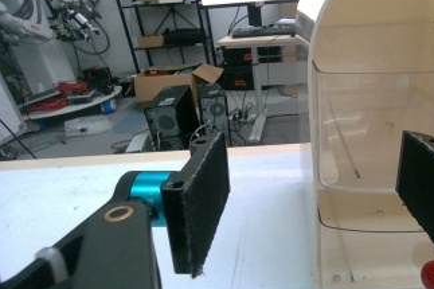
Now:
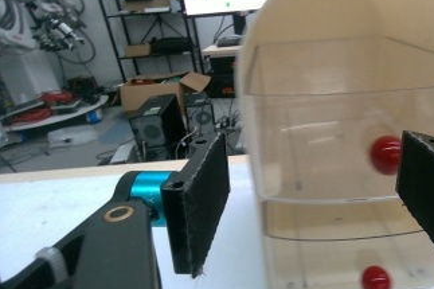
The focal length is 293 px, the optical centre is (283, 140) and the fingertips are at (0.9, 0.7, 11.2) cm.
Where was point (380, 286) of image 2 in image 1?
out of view
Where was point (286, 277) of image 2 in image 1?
[332, 270]
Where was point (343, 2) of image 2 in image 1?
out of view
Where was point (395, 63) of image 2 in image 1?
out of view
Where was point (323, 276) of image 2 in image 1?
[374, 269]
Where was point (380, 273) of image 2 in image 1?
out of view
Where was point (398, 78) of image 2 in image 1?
out of view
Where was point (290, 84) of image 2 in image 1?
[344, 68]
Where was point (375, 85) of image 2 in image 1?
[421, 73]
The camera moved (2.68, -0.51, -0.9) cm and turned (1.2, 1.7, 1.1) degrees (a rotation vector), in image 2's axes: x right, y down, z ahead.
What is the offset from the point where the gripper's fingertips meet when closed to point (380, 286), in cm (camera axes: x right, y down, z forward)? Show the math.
In image 1: out of view, so can't triangulate
Depth ~ 15.7 cm
Right of the camera = (x - centre x) * depth / focal length = (380 - 283) * 15.7 / 293 = 5.2 cm
Down from the camera = (y - centre y) * depth / focal length = (286 - 140) * 15.7 / 293 = 7.8 cm
From the fingertips = (right, down, depth) - fingertips = (5.2, 7.8, 15.7) - (0.9, 0.7, 11.2) = (4.3, 7.1, 4.5) cm
If I closed now, would that point be between the fingertips? no
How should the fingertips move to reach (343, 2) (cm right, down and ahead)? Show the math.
In image 1: out of view, so can't triangulate
Depth ~ 25.7 cm
Right of the camera ~ 5.3 cm
Down from the camera ~ -12.3 cm
From the fingertips = (right, down, depth) - fingertips = (5.3, -12.3, 25.7) - (0.9, 0.7, 11.2) = (4.4, -13.0, 14.5) cm
If I closed now, would that point be between the fingertips? no
